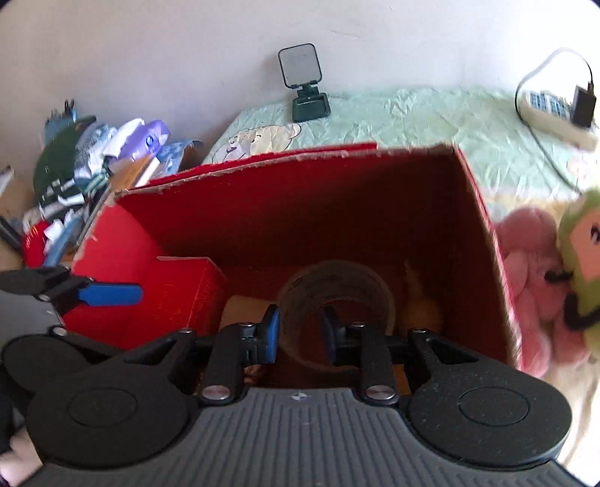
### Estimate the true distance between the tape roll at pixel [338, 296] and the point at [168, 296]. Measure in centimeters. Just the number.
15.5

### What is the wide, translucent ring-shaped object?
It looks like a roll of clear tape.

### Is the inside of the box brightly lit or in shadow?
Mostly in shadow

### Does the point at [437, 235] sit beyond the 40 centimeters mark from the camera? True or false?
False

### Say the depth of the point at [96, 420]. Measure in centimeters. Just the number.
3.7

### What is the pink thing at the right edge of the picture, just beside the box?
A plush toy

